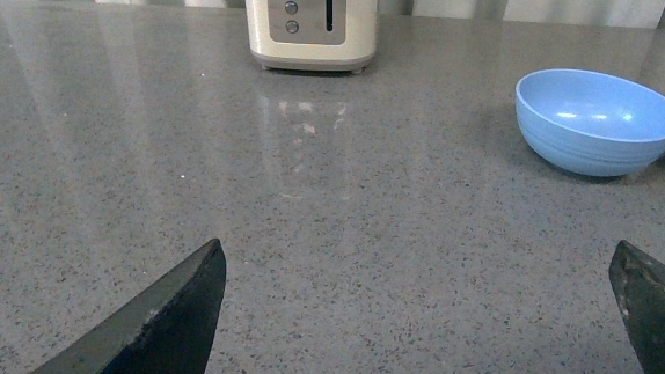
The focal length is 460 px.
range to the blue bowl near x=593, y=123 from gripper tips	397 mm.
